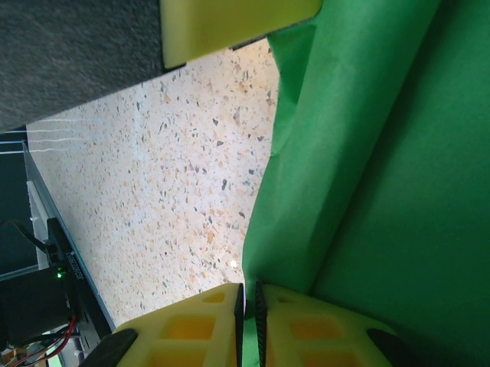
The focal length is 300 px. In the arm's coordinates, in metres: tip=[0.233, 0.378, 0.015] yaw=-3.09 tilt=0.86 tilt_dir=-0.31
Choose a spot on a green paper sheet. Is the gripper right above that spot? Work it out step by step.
Green paper sheet: at (371, 214)
Where the gripper would land: (250, 297)
Error right in the picture: about 0.034 m
Error up in the picture: about 0.033 m
Picture right, in the arm's axes = (cos(yaw), sin(yaw)) = (cos(-3.09), sin(-3.09)) = (-0.999, -0.052)
Picture up, in the arm's axes = (-sin(yaw), cos(yaw)) = (0.052, -0.999)
Move = error right * picture right + error up * picture up = 0.034 * (-0.999, -0.052) + 0.033 * (0.052, -0.999) = (-0.032, -0.035) m
New position = tip + move = (0.233, 0.378) + (-0.032, -0.035) = (0.201, 0.343) m
Length of the move = sqrt((-0.032)^2 + (-0.035)^2) = 0.047 m
Lined up (within 0.02 m)? 0.047 >= 0.02, so no
